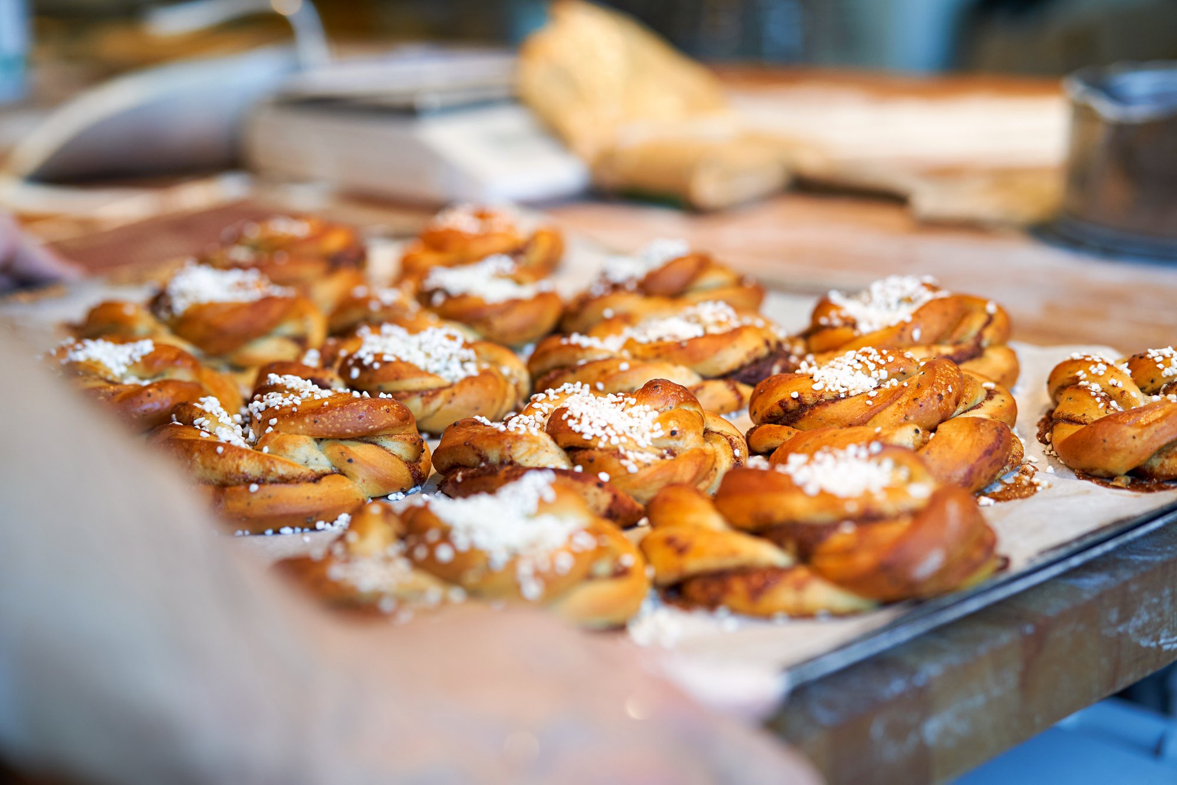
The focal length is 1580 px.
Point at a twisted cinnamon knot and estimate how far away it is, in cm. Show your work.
Position in the image: (825, 531)
Opposite edges: (641, 545), (987, 527)
Size in the image = sqrt((987 - 641)^2 + (545 - 527)^2) = 346 px
Actual size: about 10.0 cm
Distance = focal length * actual size / size in the image = 1580 * 10.0 / 346 = 45.7 cm
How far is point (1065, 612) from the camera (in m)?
0.46
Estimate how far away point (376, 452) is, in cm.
54.0
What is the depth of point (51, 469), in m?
0.35
